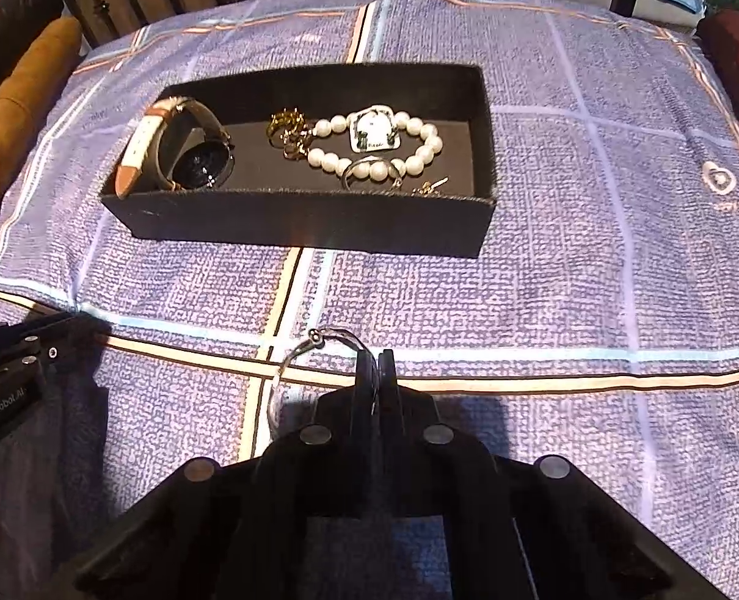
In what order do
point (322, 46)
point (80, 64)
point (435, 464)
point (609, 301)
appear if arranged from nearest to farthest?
point (435, 464)
point (609, 301)
point (322, 46)
point (80, 64)

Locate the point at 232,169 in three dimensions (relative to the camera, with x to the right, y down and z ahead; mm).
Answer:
(-83, -78, 207)

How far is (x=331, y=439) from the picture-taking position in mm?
81

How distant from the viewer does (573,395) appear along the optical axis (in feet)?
0.44

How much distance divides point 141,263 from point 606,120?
303mm

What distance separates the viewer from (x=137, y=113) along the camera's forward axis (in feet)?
0.79

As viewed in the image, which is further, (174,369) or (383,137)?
(383,137)

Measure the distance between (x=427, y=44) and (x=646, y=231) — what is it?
0.21m

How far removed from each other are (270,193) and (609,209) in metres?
0.17

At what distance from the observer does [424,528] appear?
120mm

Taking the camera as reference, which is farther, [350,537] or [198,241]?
[198,241]

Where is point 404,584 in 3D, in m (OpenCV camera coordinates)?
(0.013, 0.107, 0.110)

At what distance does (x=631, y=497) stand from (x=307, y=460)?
13.1cm

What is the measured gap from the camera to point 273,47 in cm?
24.8

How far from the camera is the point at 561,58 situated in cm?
21.3

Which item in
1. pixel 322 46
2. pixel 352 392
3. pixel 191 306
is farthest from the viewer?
pixel 322 46

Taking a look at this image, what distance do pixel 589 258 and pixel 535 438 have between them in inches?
3.44

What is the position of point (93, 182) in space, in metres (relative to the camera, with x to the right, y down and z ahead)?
(-0.208, -0.082, 0.215)

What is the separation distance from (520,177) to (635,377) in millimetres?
117

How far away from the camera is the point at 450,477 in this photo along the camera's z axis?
0.07 m

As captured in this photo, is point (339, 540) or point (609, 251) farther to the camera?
point (609, 251)

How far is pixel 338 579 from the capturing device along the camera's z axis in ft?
0.37

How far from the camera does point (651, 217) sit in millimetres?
159
